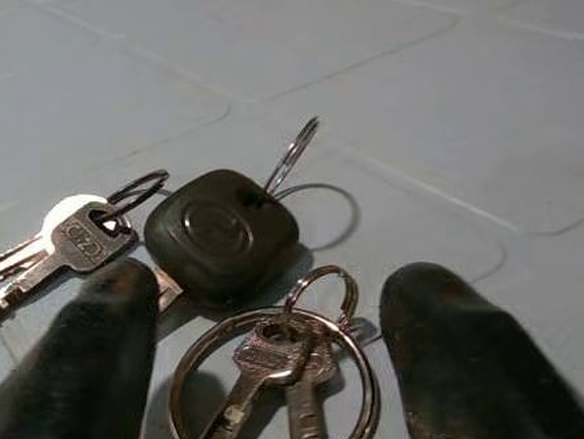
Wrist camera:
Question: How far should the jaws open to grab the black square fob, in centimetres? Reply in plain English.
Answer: Roughly 3.2 cm.

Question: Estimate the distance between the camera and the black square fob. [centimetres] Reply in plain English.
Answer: Roughly 12.6 cm.

